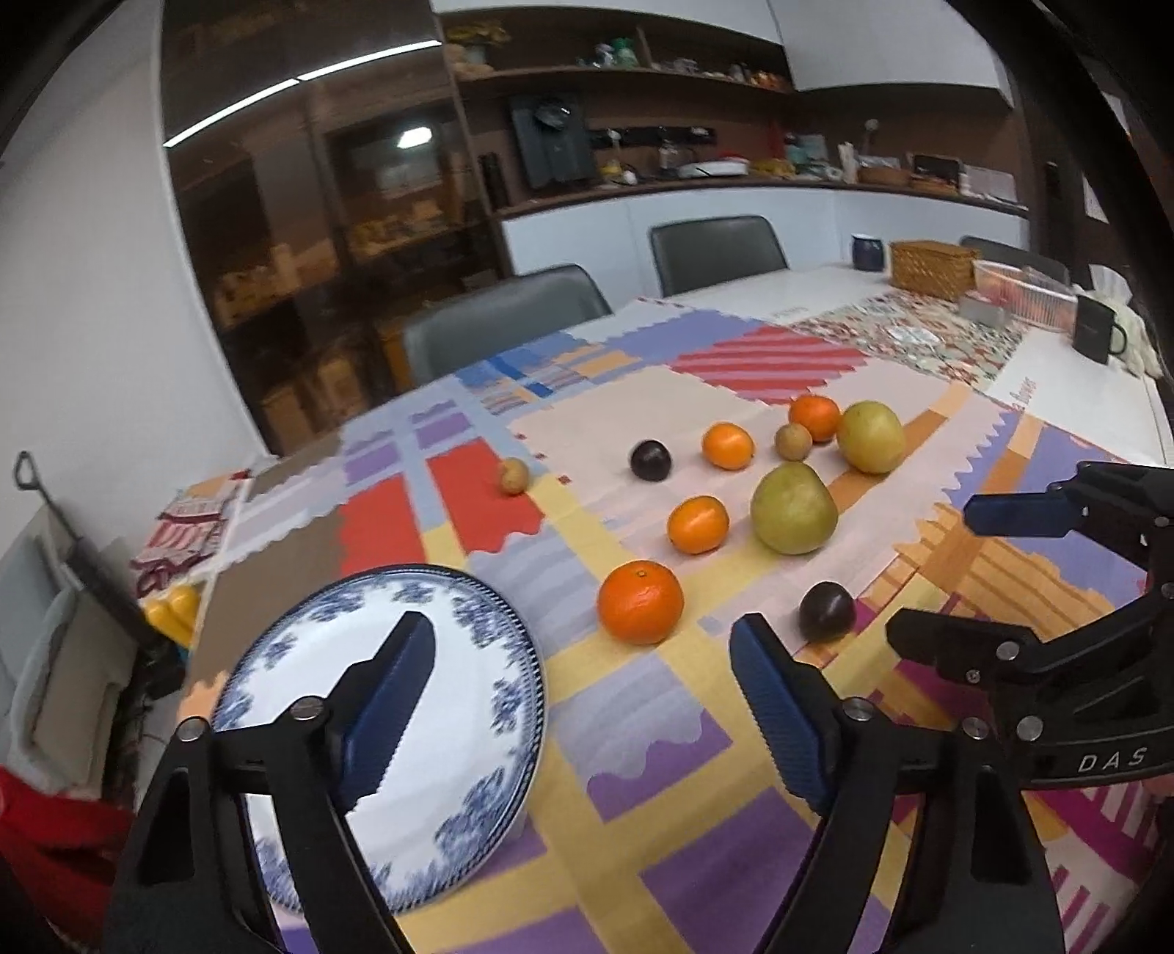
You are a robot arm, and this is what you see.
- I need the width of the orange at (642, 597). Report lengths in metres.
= 0.039
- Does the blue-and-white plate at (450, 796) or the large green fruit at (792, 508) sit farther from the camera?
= large green fruit
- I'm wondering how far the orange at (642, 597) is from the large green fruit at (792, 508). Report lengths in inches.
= 3.4
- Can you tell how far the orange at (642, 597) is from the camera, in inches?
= 7.6
